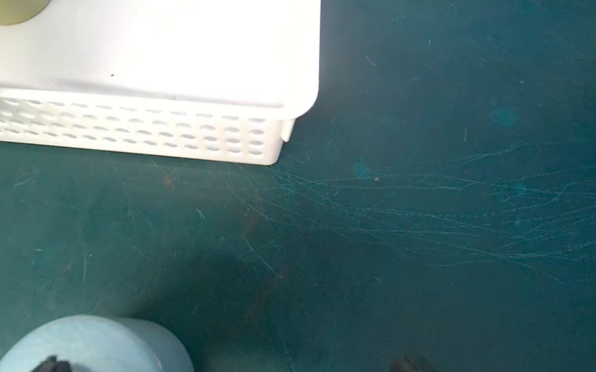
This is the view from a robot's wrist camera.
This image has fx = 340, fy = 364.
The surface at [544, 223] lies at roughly 288 millimeters from the camera.
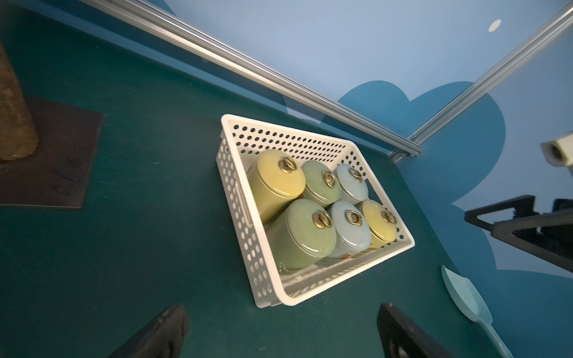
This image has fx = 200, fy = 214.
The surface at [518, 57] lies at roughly 560 millimeters from the camera.
